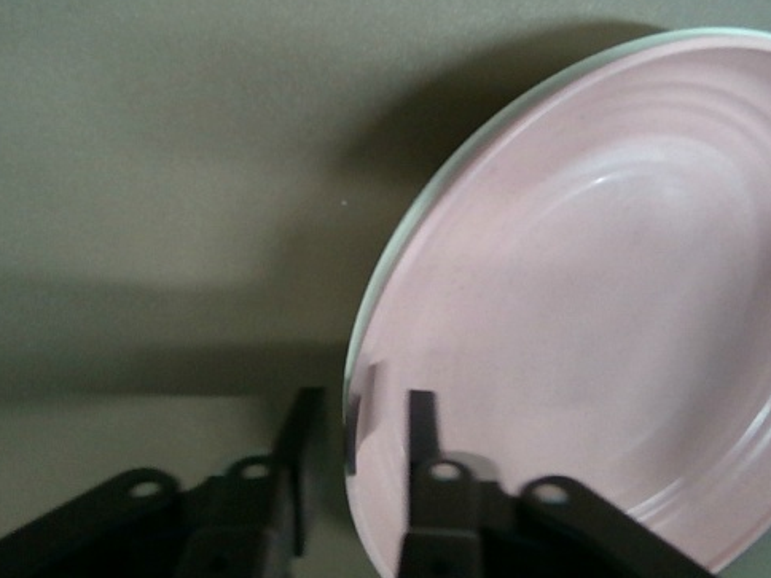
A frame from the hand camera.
**Should the hand be moved left or right to match up with the pink plate at column 642, row 284?**
Easy: right.

**What is the up/down distance the TCP must travel in the tool frame to align with the pink plate at column 642, row 284?**
Target offset 4.0cm up.

**Determine the axial distance between the fingertips and the pink plate at column 642, row 284.**
The pink plate at column 642, row 284 is 2.4cm ahead.

